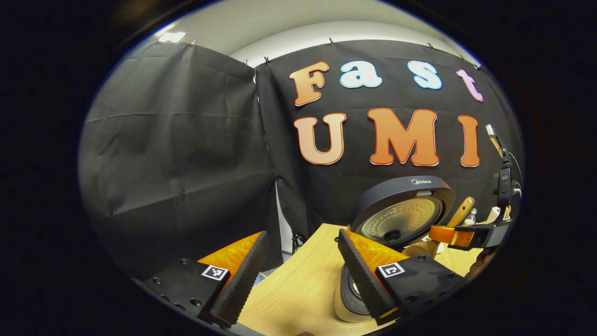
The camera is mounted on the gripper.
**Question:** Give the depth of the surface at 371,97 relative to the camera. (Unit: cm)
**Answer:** approximately 57.6 centimeters

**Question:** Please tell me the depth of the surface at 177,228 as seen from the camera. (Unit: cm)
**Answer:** approximately 39.1 centimeters

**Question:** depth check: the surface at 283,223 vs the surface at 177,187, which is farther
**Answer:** the surface at 283,223

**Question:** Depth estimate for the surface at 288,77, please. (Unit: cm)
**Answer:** approximately 79.9 centimeters

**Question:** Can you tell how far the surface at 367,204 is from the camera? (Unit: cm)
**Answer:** approximately 20.5 centimeters

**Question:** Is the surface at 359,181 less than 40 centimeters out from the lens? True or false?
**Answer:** false

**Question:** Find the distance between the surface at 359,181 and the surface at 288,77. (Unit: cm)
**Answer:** approximately 84.3 centimeters

